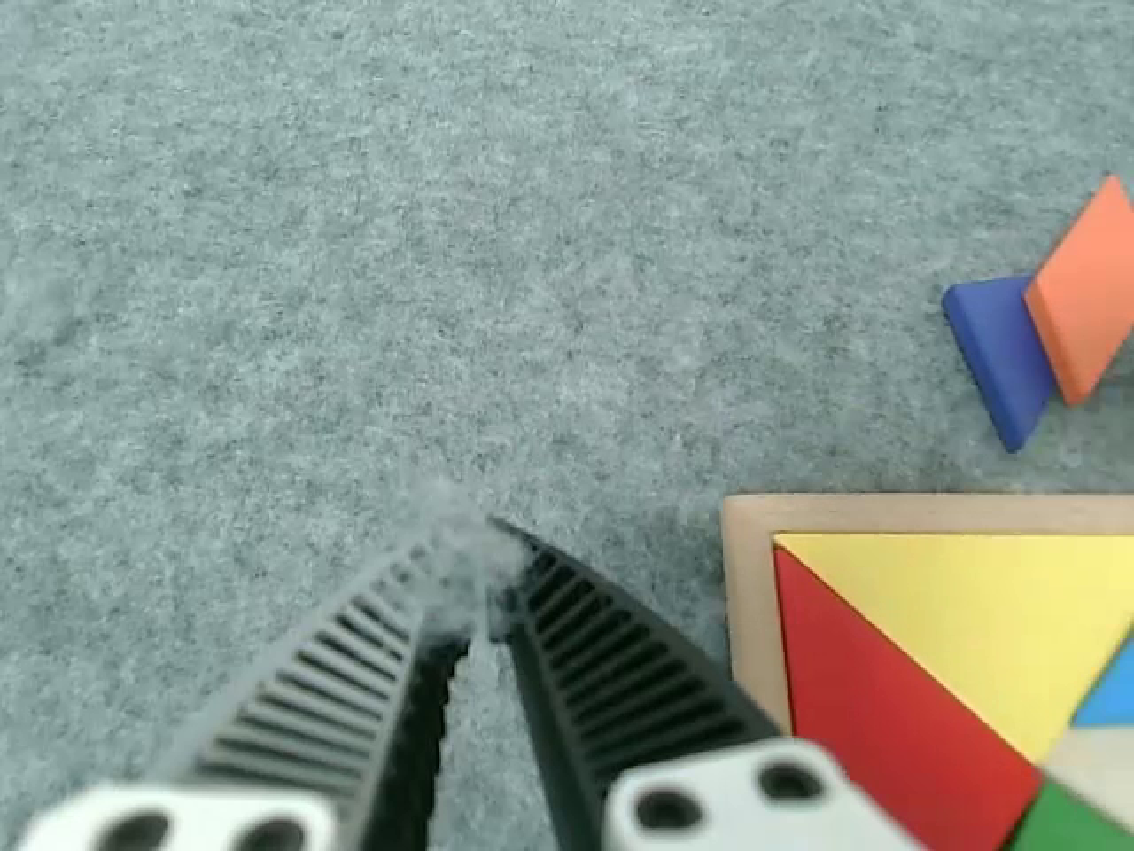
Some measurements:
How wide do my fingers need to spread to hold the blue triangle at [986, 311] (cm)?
1.8cm
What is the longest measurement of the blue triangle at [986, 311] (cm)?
4.3cm
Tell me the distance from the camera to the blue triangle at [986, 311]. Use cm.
20.4cm
